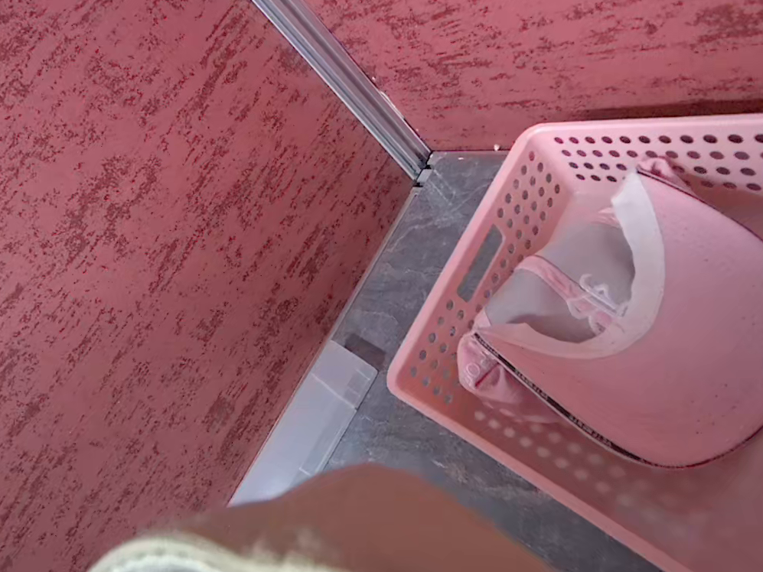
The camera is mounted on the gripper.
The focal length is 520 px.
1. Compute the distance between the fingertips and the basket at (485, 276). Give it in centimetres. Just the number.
37.5
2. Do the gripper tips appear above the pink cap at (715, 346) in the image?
no
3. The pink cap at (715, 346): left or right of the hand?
right
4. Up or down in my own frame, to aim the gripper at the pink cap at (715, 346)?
down
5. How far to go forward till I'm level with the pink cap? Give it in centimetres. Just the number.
19.5
